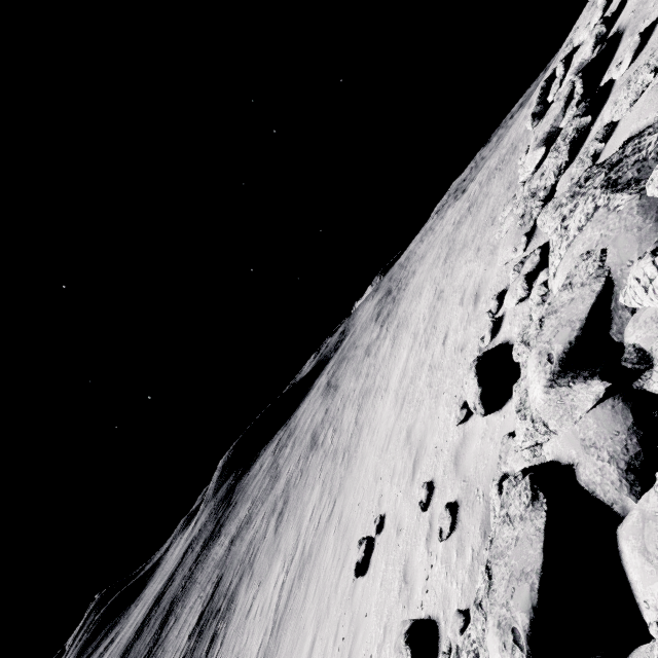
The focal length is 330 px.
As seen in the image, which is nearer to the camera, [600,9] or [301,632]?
[600,9]

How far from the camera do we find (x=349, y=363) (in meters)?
45.7

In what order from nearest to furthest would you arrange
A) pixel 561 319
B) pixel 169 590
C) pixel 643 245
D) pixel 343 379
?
pixel 643 245
pixel 561 319
pixel 343 379
pixel 169 590

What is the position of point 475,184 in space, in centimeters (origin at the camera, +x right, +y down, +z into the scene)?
(1295, -1277, 2908)

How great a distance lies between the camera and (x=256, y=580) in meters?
27.8

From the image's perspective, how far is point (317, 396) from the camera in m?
56.8

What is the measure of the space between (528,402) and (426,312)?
46.6 ft

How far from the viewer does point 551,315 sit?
10.3 feet

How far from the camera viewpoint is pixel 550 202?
547 centimetres

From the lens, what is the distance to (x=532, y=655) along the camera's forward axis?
189cm

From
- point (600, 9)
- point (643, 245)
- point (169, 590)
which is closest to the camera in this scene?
point (643, 245)

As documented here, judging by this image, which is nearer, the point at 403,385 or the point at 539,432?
the point at 539,432

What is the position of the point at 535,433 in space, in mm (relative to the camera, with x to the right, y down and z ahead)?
(1796, 909, 2867)

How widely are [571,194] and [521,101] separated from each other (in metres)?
89.8

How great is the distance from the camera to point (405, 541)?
6.37 meters

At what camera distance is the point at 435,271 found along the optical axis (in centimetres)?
2106

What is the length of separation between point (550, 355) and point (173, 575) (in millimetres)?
87542

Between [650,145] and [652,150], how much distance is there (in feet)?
0.28

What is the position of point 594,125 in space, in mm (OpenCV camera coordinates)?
(4323, -3303, 5352)

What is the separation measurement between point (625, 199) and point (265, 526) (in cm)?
4015

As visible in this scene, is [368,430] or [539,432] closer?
[539,432]

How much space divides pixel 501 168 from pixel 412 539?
1584 centimetres

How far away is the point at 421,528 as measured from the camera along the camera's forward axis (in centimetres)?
580
